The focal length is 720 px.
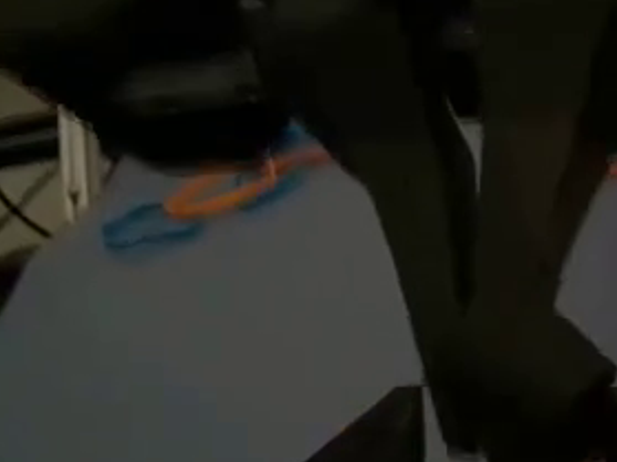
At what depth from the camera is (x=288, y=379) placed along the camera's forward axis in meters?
0.324

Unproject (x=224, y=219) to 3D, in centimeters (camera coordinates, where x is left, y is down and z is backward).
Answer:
(4.9, -0.6, -46.7)

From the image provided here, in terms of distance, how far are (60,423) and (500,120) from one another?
0.985ft

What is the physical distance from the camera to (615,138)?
0.130 metres

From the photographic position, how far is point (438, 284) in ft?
0.390

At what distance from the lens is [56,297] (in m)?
0.460

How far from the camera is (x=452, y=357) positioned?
11.4cm

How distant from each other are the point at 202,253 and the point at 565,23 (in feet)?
1.149

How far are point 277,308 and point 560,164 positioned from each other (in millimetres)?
266

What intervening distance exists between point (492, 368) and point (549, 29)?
54 mm

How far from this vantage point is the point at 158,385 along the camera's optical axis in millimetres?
353

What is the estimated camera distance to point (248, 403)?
0.320 metres

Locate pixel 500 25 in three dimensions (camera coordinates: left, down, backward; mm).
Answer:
(-31, -33, -114)

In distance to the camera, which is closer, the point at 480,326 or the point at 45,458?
the point at 480,326

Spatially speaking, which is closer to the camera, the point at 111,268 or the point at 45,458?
the point at 45,458

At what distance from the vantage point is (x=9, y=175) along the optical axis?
0.712 meters

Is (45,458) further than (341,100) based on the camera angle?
Yes

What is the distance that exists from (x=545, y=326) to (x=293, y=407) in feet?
0.692

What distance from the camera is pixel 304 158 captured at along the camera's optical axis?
1.606 ft

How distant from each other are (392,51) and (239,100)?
0.055 m

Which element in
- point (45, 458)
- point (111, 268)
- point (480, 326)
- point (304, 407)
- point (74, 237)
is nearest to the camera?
point (480, 326)

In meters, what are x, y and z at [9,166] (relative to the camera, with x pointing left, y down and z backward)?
(0.256, -0.054, -0.701)

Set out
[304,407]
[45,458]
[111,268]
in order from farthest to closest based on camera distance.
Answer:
[111,268]
[45,458]
[304,407]
